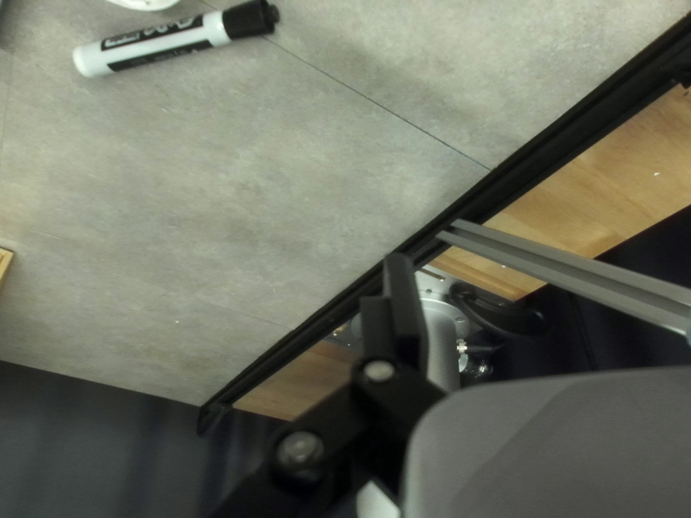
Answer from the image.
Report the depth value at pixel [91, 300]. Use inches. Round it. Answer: Around 22 inches.
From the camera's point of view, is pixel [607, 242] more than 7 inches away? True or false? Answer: True.
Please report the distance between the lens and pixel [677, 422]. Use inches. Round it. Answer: Around 3 inches.
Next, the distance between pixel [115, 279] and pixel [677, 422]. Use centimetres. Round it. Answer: Around 52 centimetres.
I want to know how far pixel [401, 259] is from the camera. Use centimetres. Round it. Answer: Around 14 centimetres.
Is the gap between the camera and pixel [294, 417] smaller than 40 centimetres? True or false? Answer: False.
